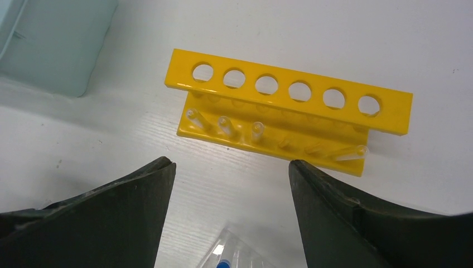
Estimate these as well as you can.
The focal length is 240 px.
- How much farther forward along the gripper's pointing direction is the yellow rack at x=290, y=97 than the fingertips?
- ~8.6 cm.
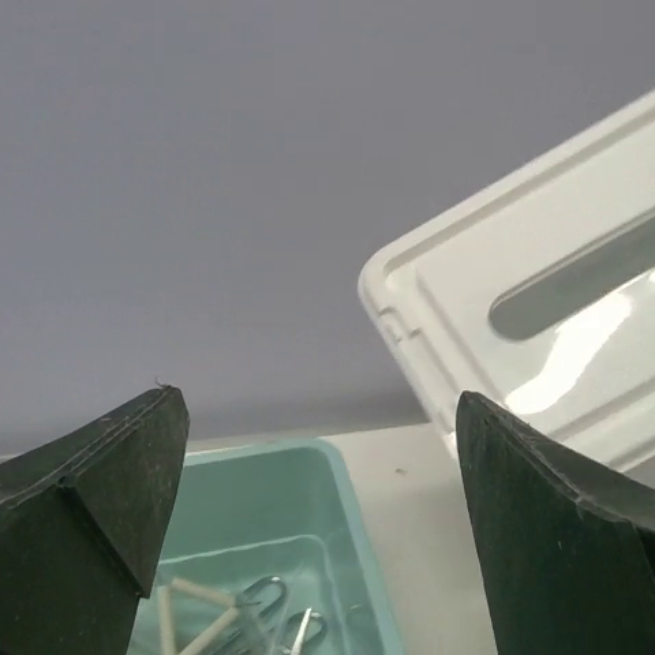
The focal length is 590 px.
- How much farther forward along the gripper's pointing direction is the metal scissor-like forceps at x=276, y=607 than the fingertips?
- ~5.7 cm.
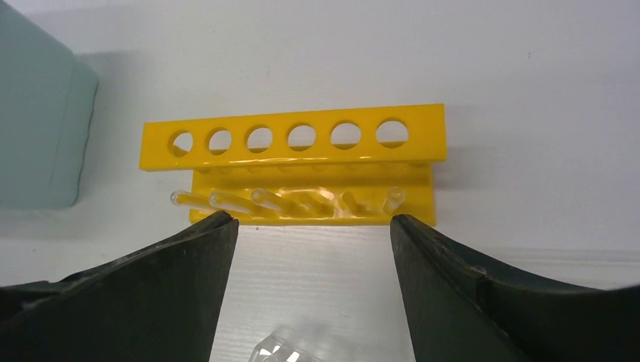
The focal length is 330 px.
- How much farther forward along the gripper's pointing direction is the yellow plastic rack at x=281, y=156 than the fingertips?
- ~7.9 cm.
